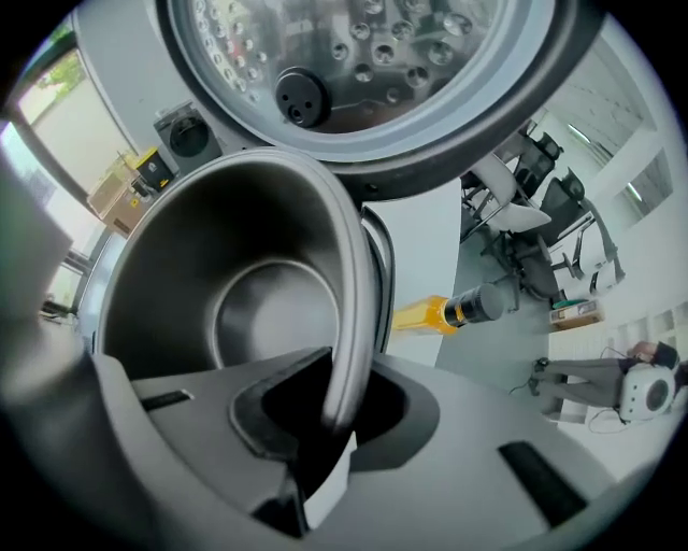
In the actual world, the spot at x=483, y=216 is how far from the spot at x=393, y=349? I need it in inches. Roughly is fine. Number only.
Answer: 49
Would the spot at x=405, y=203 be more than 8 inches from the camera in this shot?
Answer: yes
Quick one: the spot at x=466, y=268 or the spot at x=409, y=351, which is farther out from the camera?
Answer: spot at x=466, y=268
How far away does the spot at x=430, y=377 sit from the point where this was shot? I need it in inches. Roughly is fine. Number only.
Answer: 4
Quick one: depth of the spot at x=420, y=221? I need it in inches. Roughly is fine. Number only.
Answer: 16
